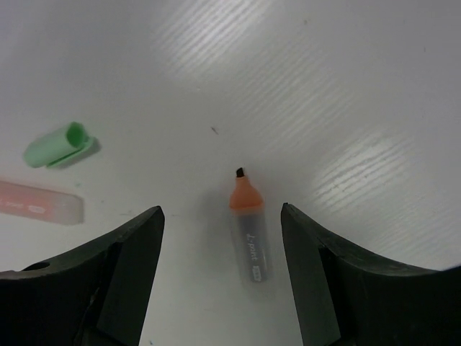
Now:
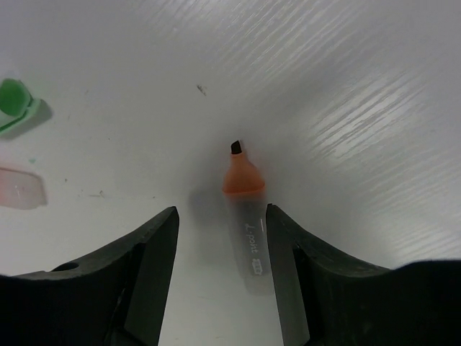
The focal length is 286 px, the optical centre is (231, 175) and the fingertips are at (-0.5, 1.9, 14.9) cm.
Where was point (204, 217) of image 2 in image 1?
[211, 230]
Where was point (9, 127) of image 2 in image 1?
[66, 158]
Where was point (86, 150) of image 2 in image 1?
[122, 176]
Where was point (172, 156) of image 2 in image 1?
[189, 181]
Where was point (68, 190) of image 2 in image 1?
[103, 210]
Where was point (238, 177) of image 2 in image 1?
[241, 195]
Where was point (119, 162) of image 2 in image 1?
[147, 186]
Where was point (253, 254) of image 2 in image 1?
[253, 261]
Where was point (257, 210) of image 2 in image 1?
[257, 223]
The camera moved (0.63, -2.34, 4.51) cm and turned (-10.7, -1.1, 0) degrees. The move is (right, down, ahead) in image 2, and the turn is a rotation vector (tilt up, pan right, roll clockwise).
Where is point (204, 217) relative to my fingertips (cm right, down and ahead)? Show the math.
Match in image 1: (211, 230)
Lens distortion: small
With the camera's turn undone = (211, 230) rotated by (10.7, 1.1, 0) degrees = (217, 176)
Disparity in y = 176 - 217 = -41 px
Pixels from centre = 176 - 175 = 1 px
Depth = (focal length * move down - pixels from centre * move ahead) / disparity = (286 * (-2.34) - 1 * 4.51) / (-41) = (-669.24 - 4.51) / (-41) = -673.75 / (-41) = 16.4 cm
Right of the camera = (x - centre x) * depth / focal length = (204 - 231) * 16.4 / 286 = -1.5 cm
Down from the camera = (y - centre y) * depth / focal length = (217 - 175) * 16.4 / 286 = 2.4 cm
From the fingertips = (right, down, depth) - fingertips = (-1.5, 2.4, 16.4) - (-0.5, 1.9, 14.9) = (-1.0, 0.5, 1.5) cm
If I closed now, would that point be between the fingertips? maybe
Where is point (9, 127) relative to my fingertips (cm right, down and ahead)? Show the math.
Match in image 1: (66, 158)
Lens distortion: small
With the camera's turn undone = (66, 158) rotated by (10.7, 1.1, 0) degrees = (69, 104)
Disparity in x = 69 - 9 = 60 px
Pixels from centre = 69 - 231 = -162 px
Depth = (focal length * move right - pixels from centre * move ahead) / disparity = (286 * 0.63 - (-162) * 4.51) / 60 = (180.18 - (-730.62)) / 60 = 910.8 / 60 = 15.2 cm
Right of the camera ≈ -12.0 cm
Down from the camera ≈ -2.6 cm
From the fingertips = (right, down, depth) - fingertips = (-12.0, -2.6, 15.2) - (-0.5, 1.9, 14.9) = (-11.5, -4.5, 0.3) cm
If I closed now, would that point be between the fingertips? no
